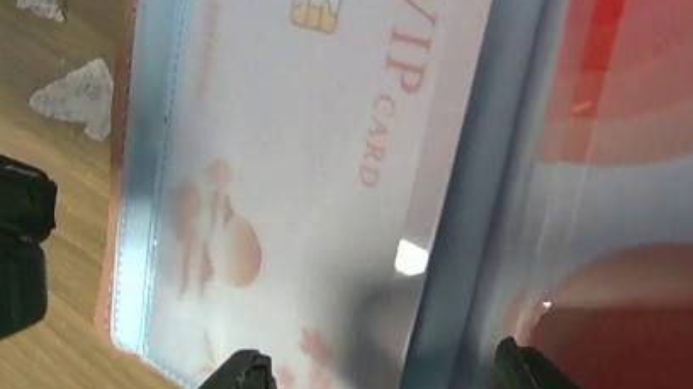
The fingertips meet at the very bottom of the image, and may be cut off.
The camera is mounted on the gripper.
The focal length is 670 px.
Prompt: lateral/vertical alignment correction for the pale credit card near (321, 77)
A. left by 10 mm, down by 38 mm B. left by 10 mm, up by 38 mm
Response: B

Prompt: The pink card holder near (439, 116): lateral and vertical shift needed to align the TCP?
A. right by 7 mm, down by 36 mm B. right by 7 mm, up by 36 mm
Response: B

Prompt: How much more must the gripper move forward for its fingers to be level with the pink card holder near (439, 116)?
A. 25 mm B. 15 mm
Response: B

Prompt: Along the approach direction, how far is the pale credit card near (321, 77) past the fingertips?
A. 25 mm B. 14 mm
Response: A

